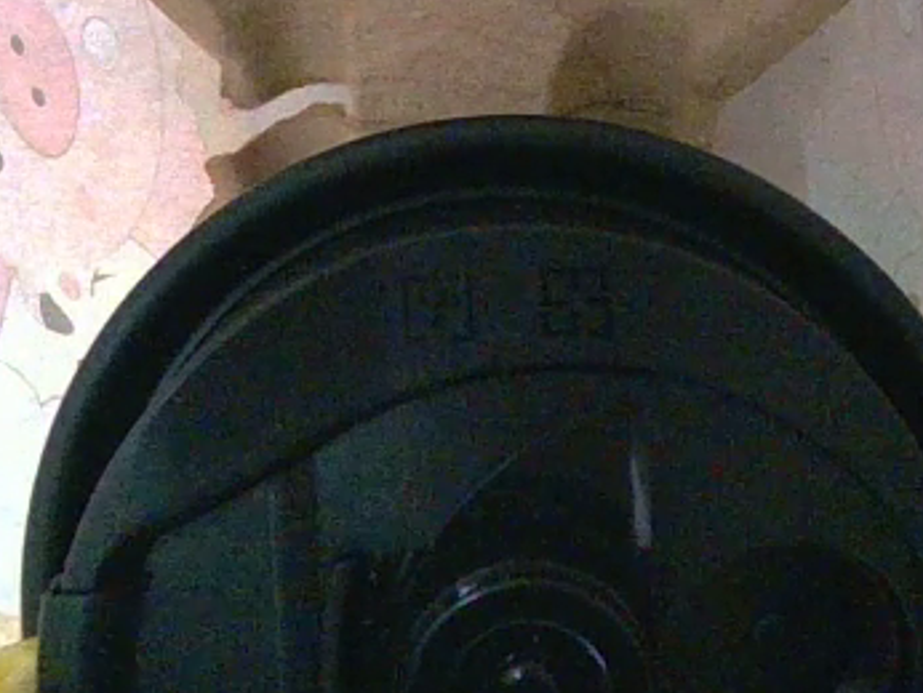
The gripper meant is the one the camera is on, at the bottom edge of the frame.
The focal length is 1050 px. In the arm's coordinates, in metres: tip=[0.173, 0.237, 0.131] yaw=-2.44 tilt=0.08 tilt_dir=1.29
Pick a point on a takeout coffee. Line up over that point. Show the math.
Takeout coffee: pixel (524, 558)
Going straight down, the gripper lands at: (513, 689)
Gap right in the image ≈ 0.001 m
Gap up in the image ≈ 0.023 m
Image right, in the arm's axes = (cos(yaw), sin(yaw)) = (cos(-2.44), sin(-2.44)) = (-0.764, -0.645)
Image up, in the arm's axes = (-sin(yaw), cos(yaw)) = (0.645, -0.764)
Move = gap right × image right + gap up × image up = 0.001 × (-0.764, -0.645) + 0.023 × (0.645, -0.764) = (0.014, -0.018) m
Goal = tip + move = (0.173, 0.237) + (0.014, -0.018) = (0.187, 0.219) m
Distance to move = √(0.014² + (-0.018)²) = 0.023 m
Lined up to begin with (within 0.02 m)? 0.023 ≥ 0.02, so no
